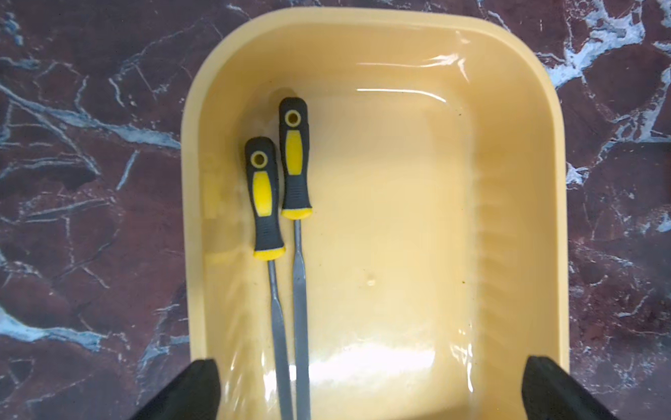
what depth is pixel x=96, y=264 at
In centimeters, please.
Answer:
~19.4 centimeters
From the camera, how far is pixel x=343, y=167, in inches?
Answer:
~7.8 inches
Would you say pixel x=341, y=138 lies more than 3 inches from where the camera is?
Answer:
yes
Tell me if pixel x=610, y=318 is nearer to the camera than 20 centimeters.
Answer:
no
